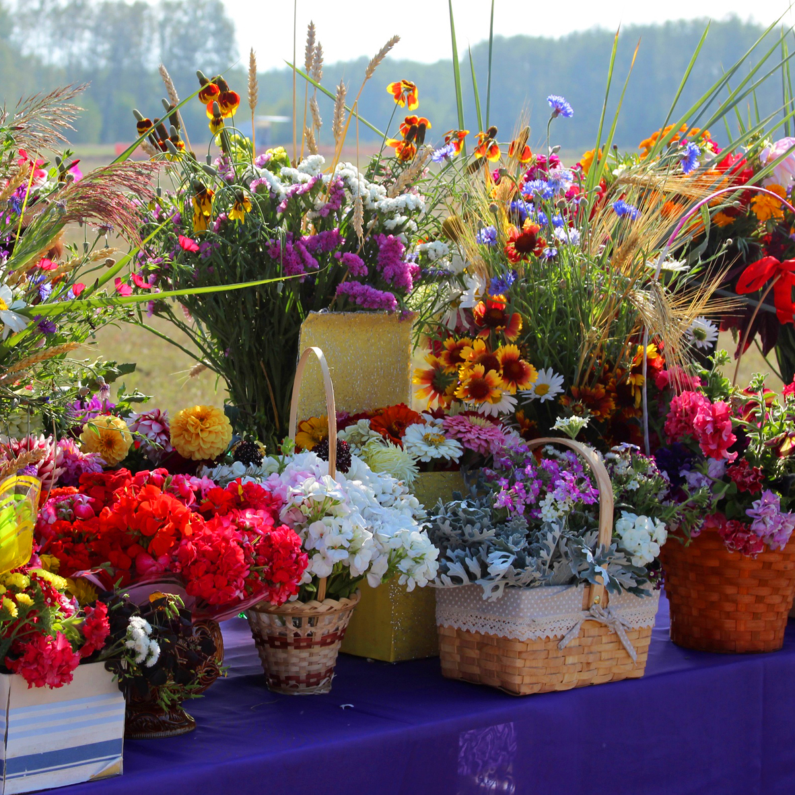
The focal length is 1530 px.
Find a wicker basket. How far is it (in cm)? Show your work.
Pixel: (545, 625)
Edges: (443, 668), (655, 596)
Size in the image = sqrt((655 - 443)^2 + (668 - 596)^2) = 224 px
Real size ≈ 23.9 cm
Distance from the camera = focal length * real size / size in the image = 1530 * 23.9 / 224 = 163.2 cm
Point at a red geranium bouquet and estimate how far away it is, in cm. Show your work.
Pixel: (174, 538)
Edges: (41, 515), (305, 560)
Size in the image = sqrt((305 - 41)^2 + (560 - 515)^2) = 268 px
Real size ≈ 25.8 cm
Distance from the camera = focal length * real size / size in the image = 1530 * 25.8 / 268 = 147.3 cm
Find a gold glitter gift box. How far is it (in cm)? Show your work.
Pixel: (369, 388)
Edges: (357, 312), (402, 658)
Size in the image = sqrt((402 - 357)^2 + (658 - 312)^2) = 349 px
Real size ≈ 41.6 cm
Distance from the camera = focal length * real size / size in the image = 1530 * 41.6 / 349 = 182.4 cm
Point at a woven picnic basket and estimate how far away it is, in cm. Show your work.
Pixel: (304, 622)
Edges: (297, 694), (319, 350)
Size in the image = sqrt((319 - 297)^2 + (694 - 350)^2) = 345 px
Real size ≈ 35.6 cm
Distance from the camera = focal length * real size / size in the image = 1530 * 35.6 / 345 = 157.9 cm
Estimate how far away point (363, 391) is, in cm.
189.5
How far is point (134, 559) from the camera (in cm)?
147.2
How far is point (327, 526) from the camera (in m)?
1.514
